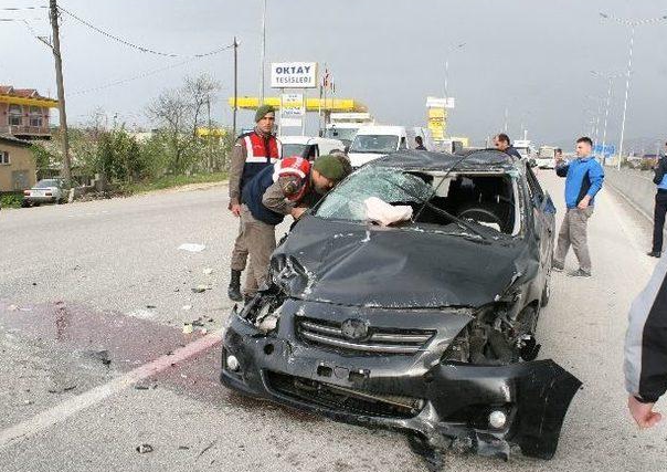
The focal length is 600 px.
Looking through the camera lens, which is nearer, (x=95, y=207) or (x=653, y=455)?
(x=653, y=455)

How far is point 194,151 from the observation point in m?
39.6

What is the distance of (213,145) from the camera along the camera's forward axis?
4134 centimetres

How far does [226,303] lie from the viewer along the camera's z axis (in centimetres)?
609

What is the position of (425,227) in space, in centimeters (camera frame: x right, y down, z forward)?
(66, -6, 428)

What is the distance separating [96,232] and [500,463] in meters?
8.98

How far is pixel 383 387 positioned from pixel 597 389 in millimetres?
2083

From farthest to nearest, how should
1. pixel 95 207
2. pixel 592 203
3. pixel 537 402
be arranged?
pixel 95 207 → pixel 592 203 → pixel 537 402

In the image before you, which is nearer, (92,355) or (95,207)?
(92,355)

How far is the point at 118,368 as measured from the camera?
4245 mm

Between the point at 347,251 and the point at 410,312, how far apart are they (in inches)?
31.7

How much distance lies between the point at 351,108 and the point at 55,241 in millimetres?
56213

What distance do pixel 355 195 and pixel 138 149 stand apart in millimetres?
32905

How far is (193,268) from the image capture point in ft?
25.4

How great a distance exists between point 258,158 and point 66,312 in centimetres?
232

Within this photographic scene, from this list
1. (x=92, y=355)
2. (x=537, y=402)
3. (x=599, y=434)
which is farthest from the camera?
(x=92, y=355)

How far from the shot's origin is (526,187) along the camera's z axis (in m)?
5.01

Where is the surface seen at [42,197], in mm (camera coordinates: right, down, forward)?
(-15286, -2030, 31598)

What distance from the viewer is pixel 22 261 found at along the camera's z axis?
772cm

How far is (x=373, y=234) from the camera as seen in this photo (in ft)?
13.2

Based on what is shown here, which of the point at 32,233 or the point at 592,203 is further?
the point at 32,233

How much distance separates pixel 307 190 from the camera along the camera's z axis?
17.0 ft

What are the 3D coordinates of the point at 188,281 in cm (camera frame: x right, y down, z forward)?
(-169, 53, 698)
